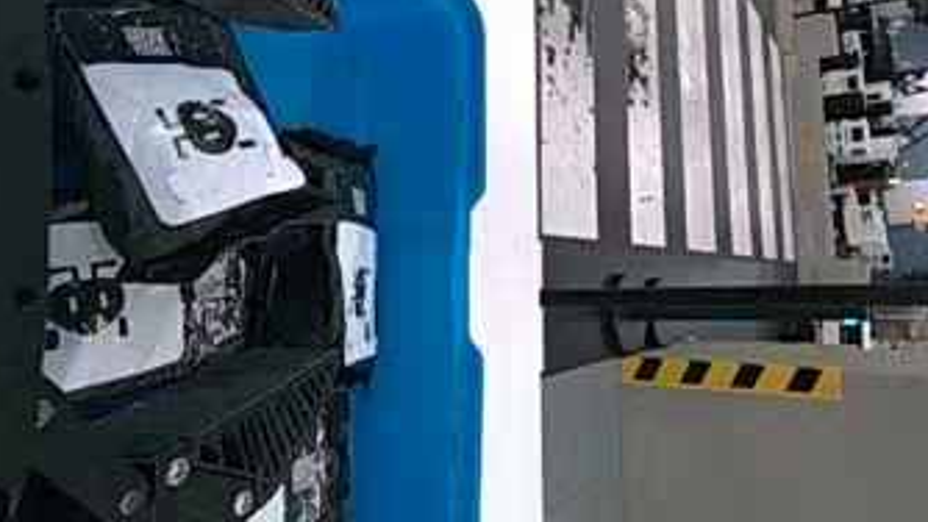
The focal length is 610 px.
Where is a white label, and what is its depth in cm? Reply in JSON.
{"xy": [195, 134], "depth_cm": 20.5}
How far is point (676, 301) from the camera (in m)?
1.449
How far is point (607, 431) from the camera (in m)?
2.173
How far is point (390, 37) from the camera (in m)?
0.349
